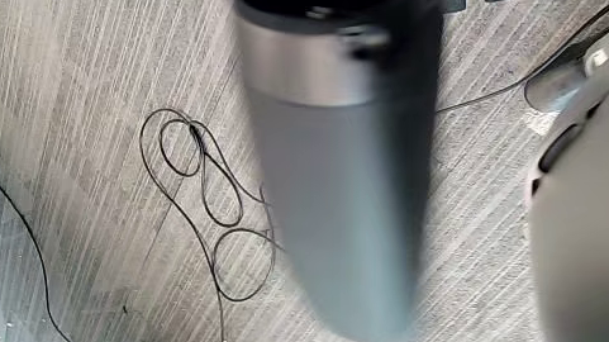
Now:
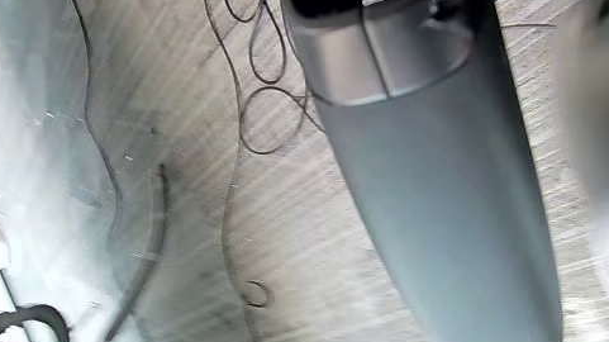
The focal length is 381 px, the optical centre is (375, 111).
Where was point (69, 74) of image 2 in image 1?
[22, 277]
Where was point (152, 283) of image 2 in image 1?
out of view
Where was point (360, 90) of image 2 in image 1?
moved
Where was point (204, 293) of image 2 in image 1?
out of view
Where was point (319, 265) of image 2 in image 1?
out of view
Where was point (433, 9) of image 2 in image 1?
moved
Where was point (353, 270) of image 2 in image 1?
out of view
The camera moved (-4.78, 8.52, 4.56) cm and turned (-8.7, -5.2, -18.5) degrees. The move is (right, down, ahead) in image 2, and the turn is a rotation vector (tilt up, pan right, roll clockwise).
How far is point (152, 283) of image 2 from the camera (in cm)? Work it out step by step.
In image 1: out of view, so can't triangulate
Depth ≈ 104.5 cm
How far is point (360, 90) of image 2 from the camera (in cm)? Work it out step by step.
In image 1: it moved, so can't triangulate
Depth ≈ 5.2 cm
